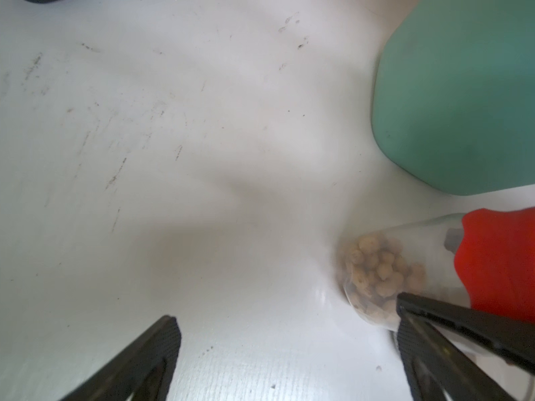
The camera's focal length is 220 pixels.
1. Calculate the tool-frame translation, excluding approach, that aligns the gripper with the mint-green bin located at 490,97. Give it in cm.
Right by 14.4 centimeters / up by 7.7 centimeters
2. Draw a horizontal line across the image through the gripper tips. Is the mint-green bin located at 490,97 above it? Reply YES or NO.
YES
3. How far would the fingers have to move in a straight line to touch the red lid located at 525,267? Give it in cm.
Around 9.7 centimeters
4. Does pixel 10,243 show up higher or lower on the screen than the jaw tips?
Higher
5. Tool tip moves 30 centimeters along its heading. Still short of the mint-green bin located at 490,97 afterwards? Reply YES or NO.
NO
